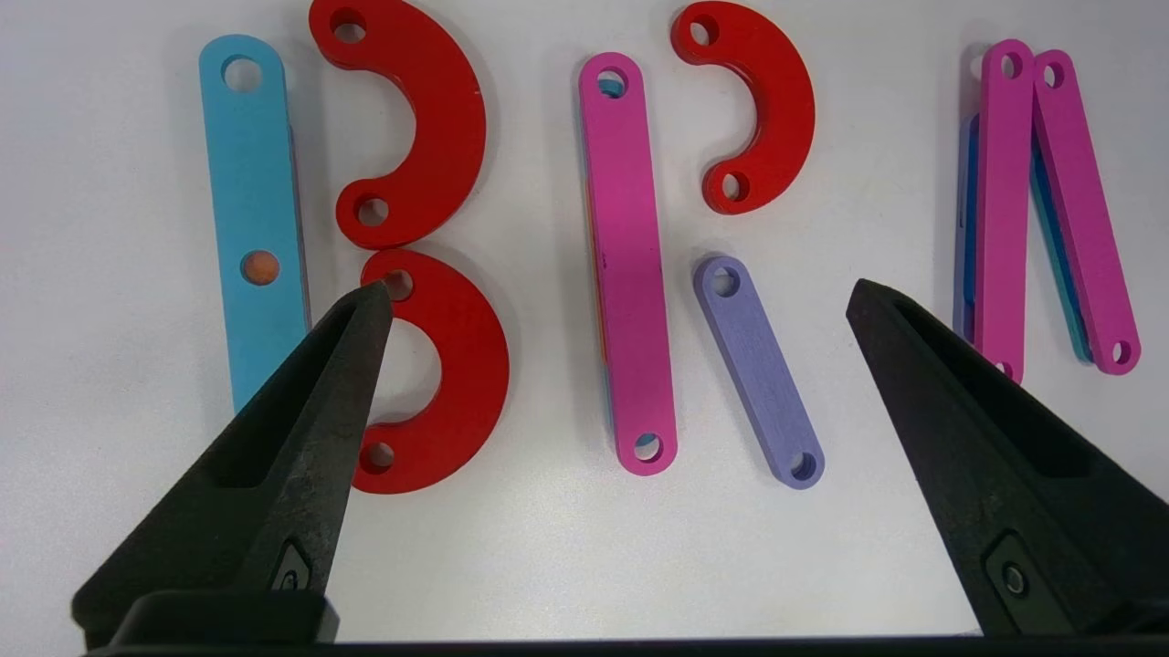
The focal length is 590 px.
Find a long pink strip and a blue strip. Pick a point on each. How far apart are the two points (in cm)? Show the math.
Long pink strip: pixel (1005, 130), depth ≈ 21.3 cm
Blue strip: pixel (245, 117), depth ≈ 15.4 cm
Offset in the image plane ≈ 24.4 cm
Depth offset = 21.3 − 15.4 = 5.9 cm
Total distance = √(offset in the image plane² + depth offset²) = √(24.4² + 5.9²) = 25.1 cm
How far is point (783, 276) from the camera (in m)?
0.208
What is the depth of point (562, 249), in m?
0.188
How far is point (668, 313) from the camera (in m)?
0.198
